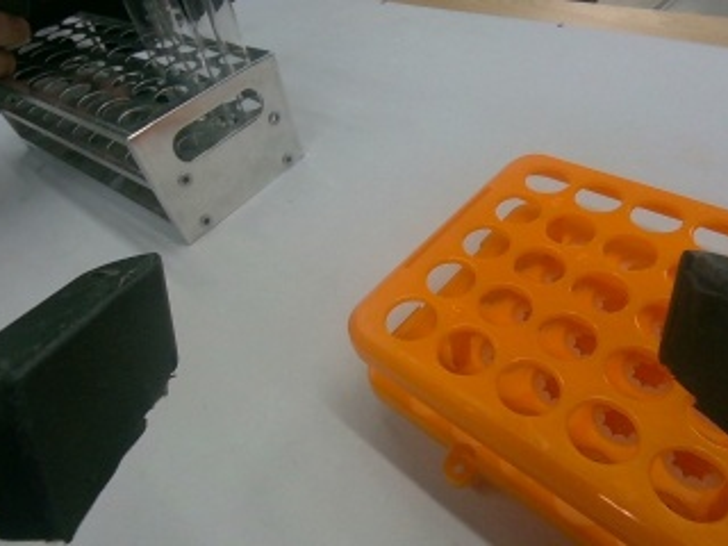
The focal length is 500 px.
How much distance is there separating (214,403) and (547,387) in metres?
0.14

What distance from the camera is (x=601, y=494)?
0.12 meters

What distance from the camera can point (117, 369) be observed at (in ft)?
0.24

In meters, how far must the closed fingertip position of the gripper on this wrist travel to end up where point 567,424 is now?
0.06

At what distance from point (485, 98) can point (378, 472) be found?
0.891 feet

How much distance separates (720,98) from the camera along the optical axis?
0.985ft

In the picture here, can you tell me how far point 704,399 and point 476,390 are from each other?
7.5 centimetres

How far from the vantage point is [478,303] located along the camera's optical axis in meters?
0.17

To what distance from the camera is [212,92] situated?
0.899ft

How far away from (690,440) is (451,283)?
0.280ft

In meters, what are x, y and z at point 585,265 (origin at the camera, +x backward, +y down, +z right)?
(-0.170, -0.003, 0.078)

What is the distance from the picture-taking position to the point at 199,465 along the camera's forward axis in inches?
7.89

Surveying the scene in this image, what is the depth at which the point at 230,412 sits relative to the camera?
0.21 metres

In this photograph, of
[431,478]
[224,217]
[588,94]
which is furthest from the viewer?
[588,94]

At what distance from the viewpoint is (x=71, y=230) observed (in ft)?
1.09

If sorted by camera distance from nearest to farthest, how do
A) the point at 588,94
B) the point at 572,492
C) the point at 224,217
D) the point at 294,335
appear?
the point at 572,492, the point at 294,335, the point at 224,217, the point at 588,94

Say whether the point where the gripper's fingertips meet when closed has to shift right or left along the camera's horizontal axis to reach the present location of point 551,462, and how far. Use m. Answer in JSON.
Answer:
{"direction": "right", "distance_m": 0.037}

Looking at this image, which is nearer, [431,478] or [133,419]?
[133,419]

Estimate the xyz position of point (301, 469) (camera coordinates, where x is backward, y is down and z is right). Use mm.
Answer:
(-191, 76, -24)

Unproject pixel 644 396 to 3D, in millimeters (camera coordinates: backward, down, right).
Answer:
(-134, 35, 78)

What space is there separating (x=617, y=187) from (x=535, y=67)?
217 mm

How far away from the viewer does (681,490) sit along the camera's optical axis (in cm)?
11.8

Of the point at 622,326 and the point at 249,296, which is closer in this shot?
the point at 622,326

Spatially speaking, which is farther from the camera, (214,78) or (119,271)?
(214,78)

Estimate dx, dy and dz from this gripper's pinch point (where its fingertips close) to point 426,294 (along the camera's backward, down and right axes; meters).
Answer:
(-0.062, 0.001, 0.009)

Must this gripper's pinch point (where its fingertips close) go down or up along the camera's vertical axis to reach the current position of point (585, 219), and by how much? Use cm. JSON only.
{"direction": "up", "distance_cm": 2.7}

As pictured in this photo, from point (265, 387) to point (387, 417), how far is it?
0.06 meters
